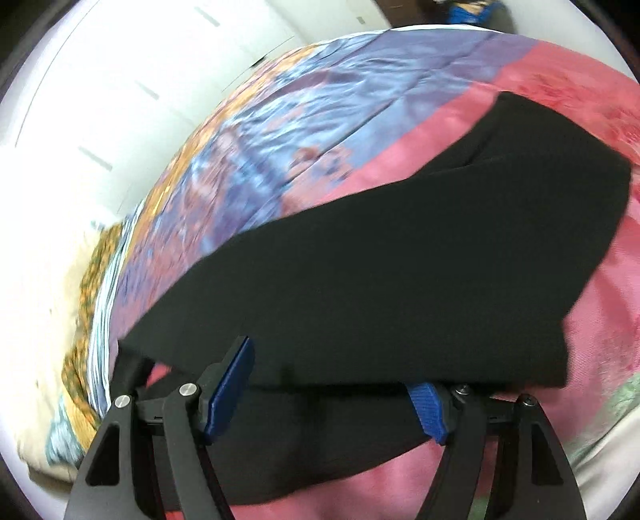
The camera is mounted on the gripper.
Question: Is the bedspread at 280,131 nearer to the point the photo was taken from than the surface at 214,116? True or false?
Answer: true

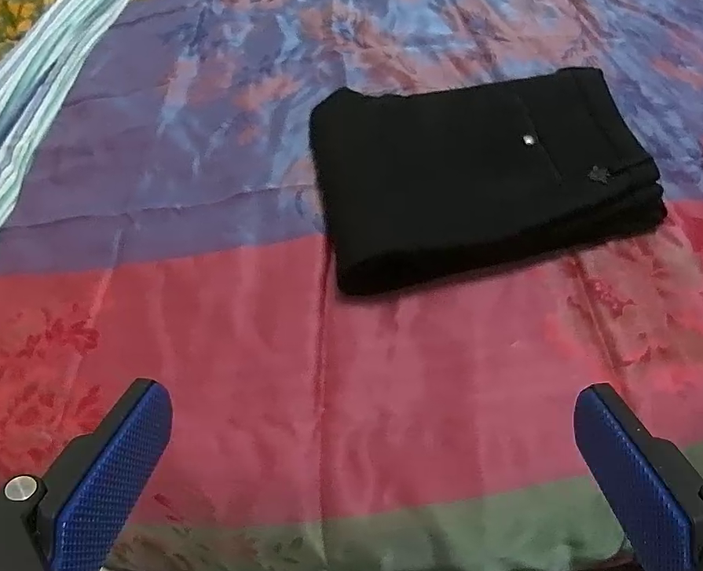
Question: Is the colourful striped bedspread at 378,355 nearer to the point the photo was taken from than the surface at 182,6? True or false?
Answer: true

